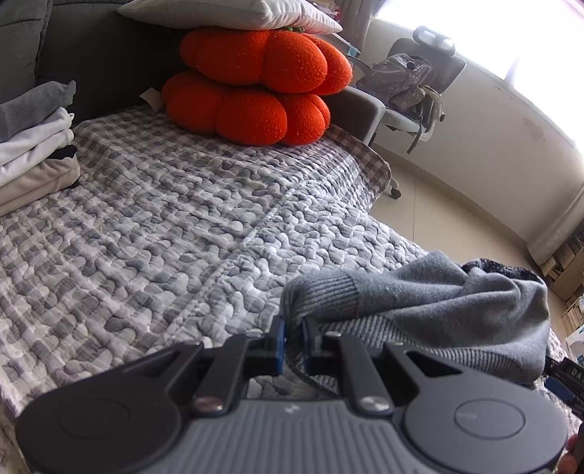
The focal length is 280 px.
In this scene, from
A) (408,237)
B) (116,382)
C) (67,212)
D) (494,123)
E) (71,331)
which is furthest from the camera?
(494,123)

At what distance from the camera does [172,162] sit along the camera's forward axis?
1.228ft

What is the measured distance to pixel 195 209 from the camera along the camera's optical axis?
313mm

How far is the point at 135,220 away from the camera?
0.887 feet

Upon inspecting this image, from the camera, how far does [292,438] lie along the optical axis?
47mm

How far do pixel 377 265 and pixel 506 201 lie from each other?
2.226 metres

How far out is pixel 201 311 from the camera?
19.7cm

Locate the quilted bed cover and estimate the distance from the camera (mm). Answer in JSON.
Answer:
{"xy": [142, 223], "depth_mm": 269}

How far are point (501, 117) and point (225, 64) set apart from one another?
2.105m

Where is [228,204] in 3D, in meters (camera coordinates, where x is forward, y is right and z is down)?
(0.331, -0.076, -0.039)

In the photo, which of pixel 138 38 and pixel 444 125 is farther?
pixel 444 125

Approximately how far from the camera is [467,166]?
1.834 m

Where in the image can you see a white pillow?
[226, 7]

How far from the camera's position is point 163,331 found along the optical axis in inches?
7.25

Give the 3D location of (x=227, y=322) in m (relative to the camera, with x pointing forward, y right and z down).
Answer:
(0.195, -0.046, 0.061)

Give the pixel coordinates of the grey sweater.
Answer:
(426,298)

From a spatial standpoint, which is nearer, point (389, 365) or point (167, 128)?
point (389, 365)

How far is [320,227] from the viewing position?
1.047ft

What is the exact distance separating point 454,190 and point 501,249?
1.929ft

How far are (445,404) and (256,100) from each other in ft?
1.615
